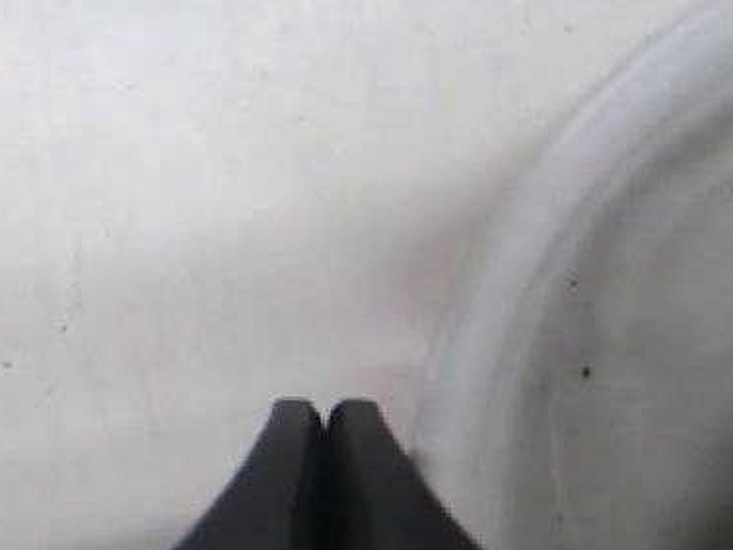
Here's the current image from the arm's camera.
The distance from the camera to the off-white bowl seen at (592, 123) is 15.0 cm.
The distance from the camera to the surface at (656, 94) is 14.8 cm.
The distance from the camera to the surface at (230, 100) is 15.4 cm.
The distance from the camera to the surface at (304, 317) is 15.8 cm.
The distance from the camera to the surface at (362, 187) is 15.5 cm.
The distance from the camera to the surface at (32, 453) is 16.3 cm.
